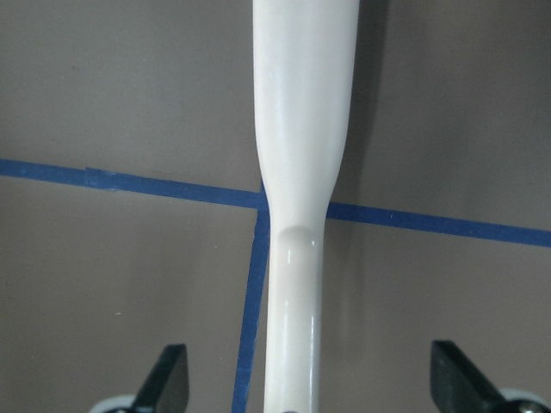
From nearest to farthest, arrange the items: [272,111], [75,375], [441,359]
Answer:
1. [441,359]
2. [272,111]
3. [75,375]

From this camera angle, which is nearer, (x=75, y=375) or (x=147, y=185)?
(x=147, y=185)

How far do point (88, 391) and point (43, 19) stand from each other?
0.763 ft

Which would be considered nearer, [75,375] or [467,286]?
[467,286]

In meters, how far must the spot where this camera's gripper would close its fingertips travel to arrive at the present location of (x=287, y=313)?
0.021

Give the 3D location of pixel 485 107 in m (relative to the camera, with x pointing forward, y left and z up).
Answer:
(0.204, -0.105, 0.049)

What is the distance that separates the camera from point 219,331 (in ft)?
0.830

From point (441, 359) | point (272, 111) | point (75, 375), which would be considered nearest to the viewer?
point (441, 359)

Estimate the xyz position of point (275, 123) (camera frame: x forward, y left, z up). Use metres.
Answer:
(0.159, 0.002, 0.032)

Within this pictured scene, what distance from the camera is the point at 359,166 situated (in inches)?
8.47

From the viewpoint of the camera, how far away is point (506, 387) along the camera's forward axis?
0.264 meters

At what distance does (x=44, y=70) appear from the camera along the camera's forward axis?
7.89 inches

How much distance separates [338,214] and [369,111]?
0.059m

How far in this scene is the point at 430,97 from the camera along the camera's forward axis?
7.97 inches

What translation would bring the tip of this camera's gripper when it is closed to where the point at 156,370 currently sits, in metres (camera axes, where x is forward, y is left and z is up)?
(-0.036, 0.050, 0.008)

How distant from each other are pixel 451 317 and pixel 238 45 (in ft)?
0.664

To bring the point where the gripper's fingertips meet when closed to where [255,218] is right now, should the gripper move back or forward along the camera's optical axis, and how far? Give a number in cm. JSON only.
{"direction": "forward", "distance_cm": 6.7}

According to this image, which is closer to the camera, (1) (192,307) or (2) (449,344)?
(2) (449,344)

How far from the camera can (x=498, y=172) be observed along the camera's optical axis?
21.5 cm

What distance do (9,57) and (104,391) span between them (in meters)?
0.216

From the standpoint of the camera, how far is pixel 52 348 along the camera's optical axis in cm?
26.0

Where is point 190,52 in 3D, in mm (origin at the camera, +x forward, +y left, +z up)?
(197, 44, 75)

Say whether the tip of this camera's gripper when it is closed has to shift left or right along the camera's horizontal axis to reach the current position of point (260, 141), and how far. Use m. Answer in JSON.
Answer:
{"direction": "left", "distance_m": 0.019}

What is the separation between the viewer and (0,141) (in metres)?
0.213

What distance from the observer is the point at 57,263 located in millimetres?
238

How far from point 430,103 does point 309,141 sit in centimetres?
8.3

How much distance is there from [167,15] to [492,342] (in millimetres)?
268
